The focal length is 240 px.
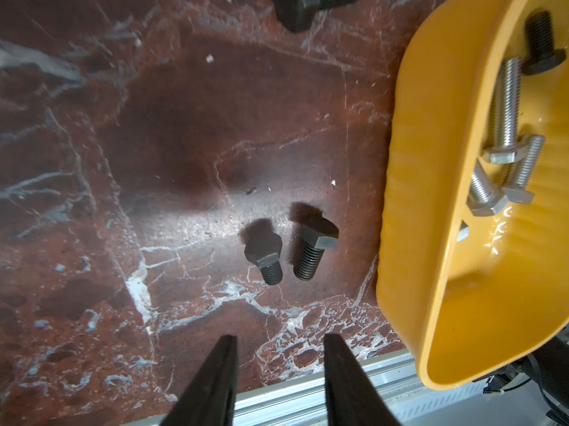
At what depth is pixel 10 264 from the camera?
12.1cm

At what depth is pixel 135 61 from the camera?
0.351 feet

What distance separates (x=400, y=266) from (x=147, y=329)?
0.571ft

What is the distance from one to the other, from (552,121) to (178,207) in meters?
0.279

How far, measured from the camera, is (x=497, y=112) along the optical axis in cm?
17.0

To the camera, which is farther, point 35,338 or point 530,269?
point 530,269

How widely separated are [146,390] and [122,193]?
0.145 metres

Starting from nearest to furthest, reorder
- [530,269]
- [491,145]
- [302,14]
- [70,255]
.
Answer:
[302,14]
[70,255]
[491,145]
[530,269]

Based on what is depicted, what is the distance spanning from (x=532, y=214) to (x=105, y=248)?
32.4 cm

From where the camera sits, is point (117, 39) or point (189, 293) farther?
point (189, 293)

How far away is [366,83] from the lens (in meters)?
0.144

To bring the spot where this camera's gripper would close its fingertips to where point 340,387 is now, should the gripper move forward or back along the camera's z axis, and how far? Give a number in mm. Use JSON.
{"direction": "back", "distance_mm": 25}

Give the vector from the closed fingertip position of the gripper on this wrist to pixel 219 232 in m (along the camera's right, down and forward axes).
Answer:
(-0.040, -0.039, 0.054)

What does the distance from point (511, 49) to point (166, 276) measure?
0.875 ft

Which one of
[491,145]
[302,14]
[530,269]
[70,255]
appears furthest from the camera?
[530,269]

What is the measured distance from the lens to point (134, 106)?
4.45 inches

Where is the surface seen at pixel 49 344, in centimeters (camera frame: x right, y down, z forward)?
(-14.3, 7.5, 14.2)

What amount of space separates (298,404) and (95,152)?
0.861ft

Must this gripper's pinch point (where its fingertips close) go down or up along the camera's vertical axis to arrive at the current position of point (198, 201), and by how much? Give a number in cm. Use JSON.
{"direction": "up", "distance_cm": 5.6}

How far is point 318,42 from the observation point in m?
0.128

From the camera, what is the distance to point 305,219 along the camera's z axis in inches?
6.52

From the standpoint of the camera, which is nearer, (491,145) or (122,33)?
(122,33)

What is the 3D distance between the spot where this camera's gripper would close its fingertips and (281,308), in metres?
0.096

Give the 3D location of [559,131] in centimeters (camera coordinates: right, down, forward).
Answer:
(20.9, -5.8, 18.5)

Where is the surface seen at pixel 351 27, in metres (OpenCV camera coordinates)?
(0.036, -0.094, 0.130)

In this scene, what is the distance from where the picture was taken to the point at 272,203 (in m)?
0.154

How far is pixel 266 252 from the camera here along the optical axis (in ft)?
0.460
